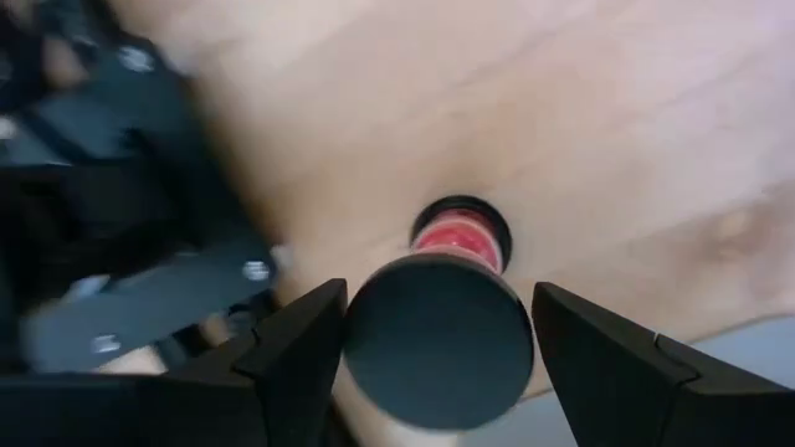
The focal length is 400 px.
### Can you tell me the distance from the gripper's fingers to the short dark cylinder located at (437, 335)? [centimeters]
1.4 centimeters.

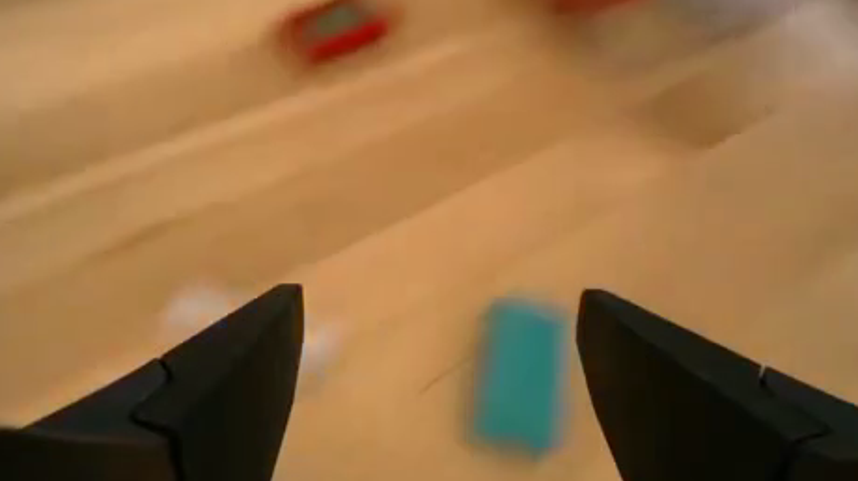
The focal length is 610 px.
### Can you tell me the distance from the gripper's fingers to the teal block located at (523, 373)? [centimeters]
17.1 centimeters.

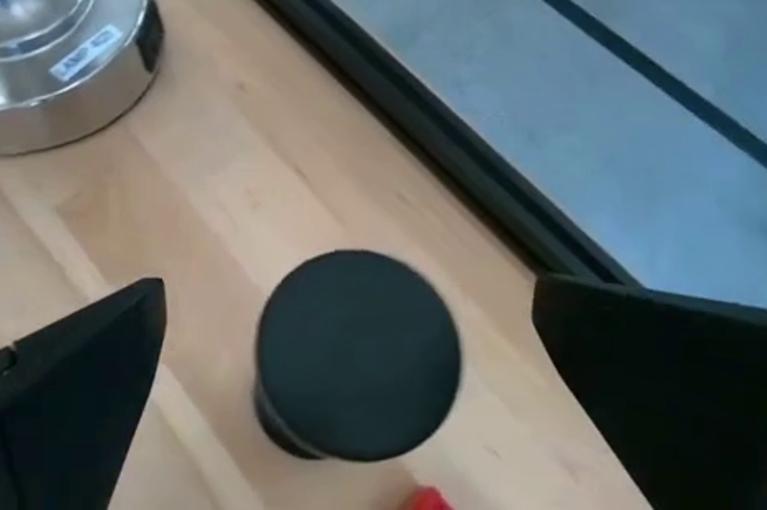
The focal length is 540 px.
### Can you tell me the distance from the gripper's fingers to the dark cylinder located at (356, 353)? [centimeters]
1.6 centimeters.

